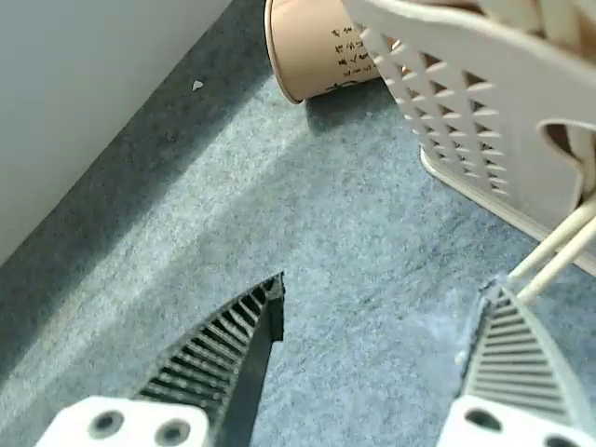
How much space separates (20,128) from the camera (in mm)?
346

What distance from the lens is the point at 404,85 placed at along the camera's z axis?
16.1cm

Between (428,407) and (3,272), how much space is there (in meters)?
0.401

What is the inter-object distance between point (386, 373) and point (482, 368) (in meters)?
0.146

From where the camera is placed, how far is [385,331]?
0.231m

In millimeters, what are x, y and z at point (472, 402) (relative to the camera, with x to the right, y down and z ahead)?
(31, 32, 75)

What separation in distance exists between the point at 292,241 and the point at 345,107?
3.92 inches

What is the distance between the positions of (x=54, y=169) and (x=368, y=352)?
32.8 centimetres

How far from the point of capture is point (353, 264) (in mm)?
250

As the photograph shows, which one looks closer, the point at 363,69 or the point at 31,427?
the point at 363,69

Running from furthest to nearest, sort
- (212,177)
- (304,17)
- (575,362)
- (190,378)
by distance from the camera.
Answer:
(212,177) → (304,17) → (575,362) → (190,378)

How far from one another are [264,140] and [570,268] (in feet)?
0.686

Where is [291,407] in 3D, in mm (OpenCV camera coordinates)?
(-4, 105, 241)

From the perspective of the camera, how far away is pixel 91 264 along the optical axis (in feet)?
1.160

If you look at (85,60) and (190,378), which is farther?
(85,60)

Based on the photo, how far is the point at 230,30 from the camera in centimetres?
36.8

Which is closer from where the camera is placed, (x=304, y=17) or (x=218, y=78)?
(x=304, y=17)

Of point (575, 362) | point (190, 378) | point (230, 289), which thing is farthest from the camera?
point (230, 289)

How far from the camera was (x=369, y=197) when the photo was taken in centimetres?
26.0

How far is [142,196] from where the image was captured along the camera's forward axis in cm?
35.2

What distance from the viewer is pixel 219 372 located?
92mm

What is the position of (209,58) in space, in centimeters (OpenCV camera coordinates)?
(-7.9, -14.5, 37.0)

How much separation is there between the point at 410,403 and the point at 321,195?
13.3 cm
